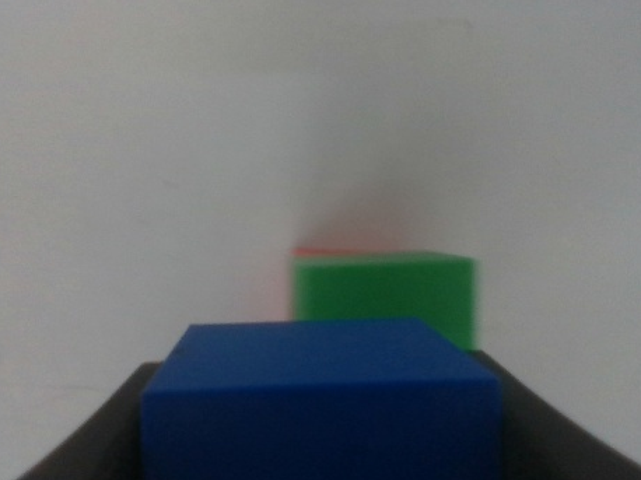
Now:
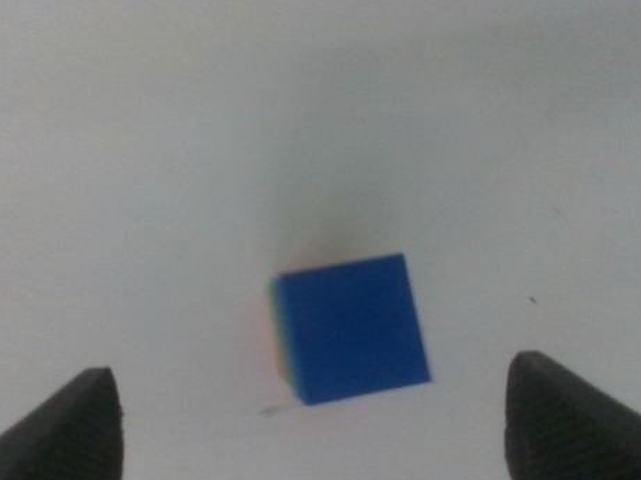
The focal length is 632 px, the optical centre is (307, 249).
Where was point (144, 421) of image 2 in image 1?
[83, 376]
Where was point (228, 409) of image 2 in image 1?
hidden
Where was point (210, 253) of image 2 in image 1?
[198, 156]
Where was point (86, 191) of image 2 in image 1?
[25, 37]
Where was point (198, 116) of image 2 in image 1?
out of view
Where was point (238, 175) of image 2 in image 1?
[251, 45]
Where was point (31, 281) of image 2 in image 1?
out of view
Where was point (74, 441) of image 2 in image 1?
on the gripper
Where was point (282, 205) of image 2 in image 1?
[309, 98]
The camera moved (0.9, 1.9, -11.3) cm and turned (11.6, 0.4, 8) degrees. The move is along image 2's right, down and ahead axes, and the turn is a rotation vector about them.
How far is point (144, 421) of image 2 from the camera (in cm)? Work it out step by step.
Match in image 1: (83, 376)
Lens distortion: small
With the camera's turn undone = (83, 376) rotated by (-11.6, -0.4, -8) degrees = (93, 550)
Shift in y = 550 - 421 = 129 px
Pixels from centre = 550 - 249 = 301 px
Depth = (focal length · move down - pixels from centre · move ahead) / shift = (632 · 1.9 - 301 · (-11.3)) / 129 = (1200.8 - (-3401.3)) / 129 = 4602.1 / 129 = 35.7 cm
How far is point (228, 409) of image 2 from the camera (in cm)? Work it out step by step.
Match in image 1: hidden, so can't triangulate
Depth ≈ 36.2 cm
